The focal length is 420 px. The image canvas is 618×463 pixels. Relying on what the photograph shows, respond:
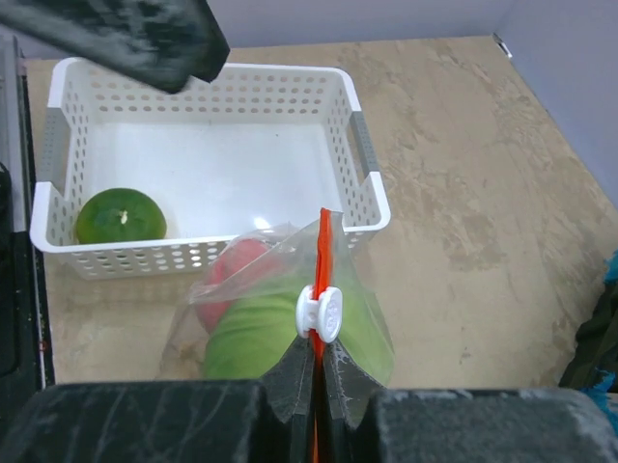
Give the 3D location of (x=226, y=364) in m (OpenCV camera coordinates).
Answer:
(-0.038, 0.062, 0.196)

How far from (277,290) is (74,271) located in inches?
10.78

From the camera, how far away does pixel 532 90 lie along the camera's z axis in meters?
0.69

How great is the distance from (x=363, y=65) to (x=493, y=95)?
213 mm

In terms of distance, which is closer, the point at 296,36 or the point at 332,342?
the point at 332,342

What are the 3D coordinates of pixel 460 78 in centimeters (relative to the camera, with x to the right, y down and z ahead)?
(23.8, -24.0, 64.9)

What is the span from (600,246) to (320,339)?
56.6 centimetres

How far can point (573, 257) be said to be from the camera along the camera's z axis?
0.52 meters

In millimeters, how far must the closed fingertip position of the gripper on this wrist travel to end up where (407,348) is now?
303

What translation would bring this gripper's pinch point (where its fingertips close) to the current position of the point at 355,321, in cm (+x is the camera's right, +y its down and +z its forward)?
(1.8, 0.3, 4.4)

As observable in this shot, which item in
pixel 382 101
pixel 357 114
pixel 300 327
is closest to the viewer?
pixel 300 327

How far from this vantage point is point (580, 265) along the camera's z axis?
51.5 cm

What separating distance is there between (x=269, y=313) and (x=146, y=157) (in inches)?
13.16

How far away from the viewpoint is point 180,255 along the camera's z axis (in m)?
0.36

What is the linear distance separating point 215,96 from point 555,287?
456 mm

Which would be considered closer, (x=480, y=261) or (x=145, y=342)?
(x=145, y=342)

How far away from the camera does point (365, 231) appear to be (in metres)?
0.39

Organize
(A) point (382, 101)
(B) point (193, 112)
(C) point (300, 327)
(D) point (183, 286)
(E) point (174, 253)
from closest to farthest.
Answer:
1. (C) point (300, 327)
2. (E) point (174, 253)
3. (D) point (183, 286)
4. (B) point (193, 112)
5. (A) point (382, 101)

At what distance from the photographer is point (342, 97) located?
0.47 metres

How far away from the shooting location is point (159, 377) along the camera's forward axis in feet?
1.22

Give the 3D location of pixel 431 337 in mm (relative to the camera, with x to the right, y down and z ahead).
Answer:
(128, 111, 432)

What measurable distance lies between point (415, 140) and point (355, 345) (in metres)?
0.44

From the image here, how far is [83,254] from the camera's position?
0.34m

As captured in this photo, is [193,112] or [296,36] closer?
[193,112]

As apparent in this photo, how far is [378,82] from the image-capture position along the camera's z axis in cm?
60.7

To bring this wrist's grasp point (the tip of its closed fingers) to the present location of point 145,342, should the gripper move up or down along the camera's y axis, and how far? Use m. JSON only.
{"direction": "down", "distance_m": 0.063}

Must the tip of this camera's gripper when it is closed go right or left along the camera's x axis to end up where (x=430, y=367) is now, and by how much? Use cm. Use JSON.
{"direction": "right", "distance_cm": 11.9}
